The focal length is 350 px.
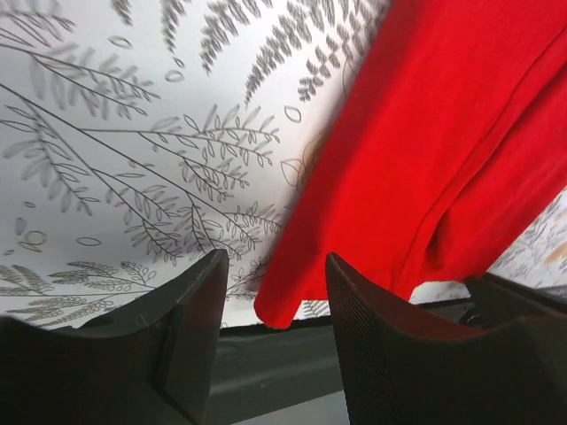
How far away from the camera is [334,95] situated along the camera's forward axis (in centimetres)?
13.5

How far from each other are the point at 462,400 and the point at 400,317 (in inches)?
1.32

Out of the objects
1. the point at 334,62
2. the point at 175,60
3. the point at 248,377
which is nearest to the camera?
the point at 175,60

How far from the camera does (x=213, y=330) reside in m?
0.12

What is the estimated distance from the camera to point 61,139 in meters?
0.10

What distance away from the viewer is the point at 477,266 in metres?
0.29

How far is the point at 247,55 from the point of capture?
111mm

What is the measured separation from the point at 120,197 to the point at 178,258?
0.04 m

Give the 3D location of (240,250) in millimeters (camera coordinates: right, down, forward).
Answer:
(-17, 16, 166)

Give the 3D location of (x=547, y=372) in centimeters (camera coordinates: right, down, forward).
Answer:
(2.4, 1.4, 3.0)

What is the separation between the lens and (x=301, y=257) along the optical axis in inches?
6.52

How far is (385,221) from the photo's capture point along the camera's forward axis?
7.43 inches

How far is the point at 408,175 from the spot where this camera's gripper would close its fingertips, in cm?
8.1

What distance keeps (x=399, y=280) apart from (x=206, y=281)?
162mm

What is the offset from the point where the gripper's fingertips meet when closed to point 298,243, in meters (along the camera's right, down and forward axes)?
(0.011, -0.005, 0.015)

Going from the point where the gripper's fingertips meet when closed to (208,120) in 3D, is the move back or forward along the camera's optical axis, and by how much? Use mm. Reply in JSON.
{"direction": "back", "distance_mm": 30}

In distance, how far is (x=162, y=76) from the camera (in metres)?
0.10

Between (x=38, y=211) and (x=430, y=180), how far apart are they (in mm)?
176

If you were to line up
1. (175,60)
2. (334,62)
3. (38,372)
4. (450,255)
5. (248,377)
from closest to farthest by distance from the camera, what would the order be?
(38,372)
(175,60)
(334,62)
(450,255)
(248,377)

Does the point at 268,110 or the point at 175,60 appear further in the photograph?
the point at 268,110

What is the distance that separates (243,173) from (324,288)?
0.09 m

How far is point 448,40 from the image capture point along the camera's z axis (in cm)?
13.1

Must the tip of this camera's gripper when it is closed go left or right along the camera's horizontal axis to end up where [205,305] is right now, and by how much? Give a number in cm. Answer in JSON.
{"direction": "left", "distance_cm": 2.1}

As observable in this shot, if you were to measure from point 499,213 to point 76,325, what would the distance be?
258mm

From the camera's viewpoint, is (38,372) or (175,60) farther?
(175,60)

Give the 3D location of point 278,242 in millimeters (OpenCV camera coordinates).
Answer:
(1, 13, 175)

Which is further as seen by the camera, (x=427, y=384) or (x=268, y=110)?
(x=268, y=110)
